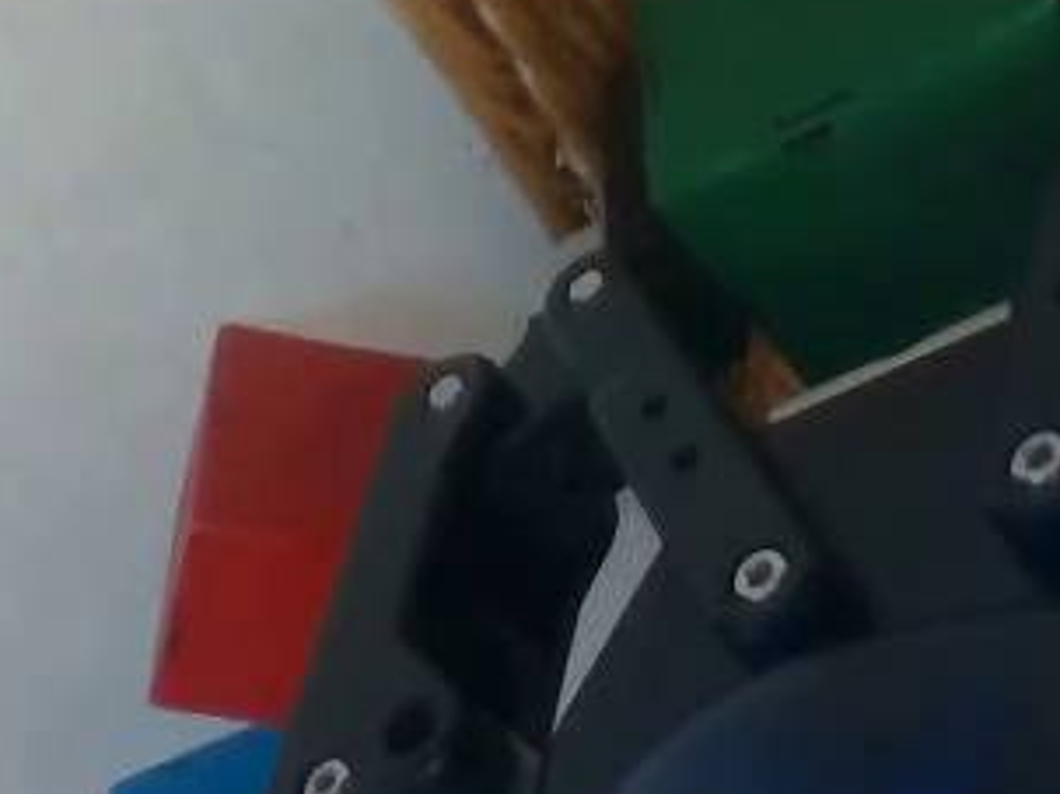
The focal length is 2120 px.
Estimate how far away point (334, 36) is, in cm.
34.2
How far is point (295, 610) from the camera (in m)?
0.356
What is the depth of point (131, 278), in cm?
37.3
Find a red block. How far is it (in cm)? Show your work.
Location: (292, 424)
Endpoints: (239, 720), (321, 344)
Span in the image = √((321 − 239)² + (720 − 344)²) = 385 px
Actual span ≈ 6.8 cm
Depth = focal length × actual span / span in the image = 2120 × 6.8 / 385 = 37.4 cm
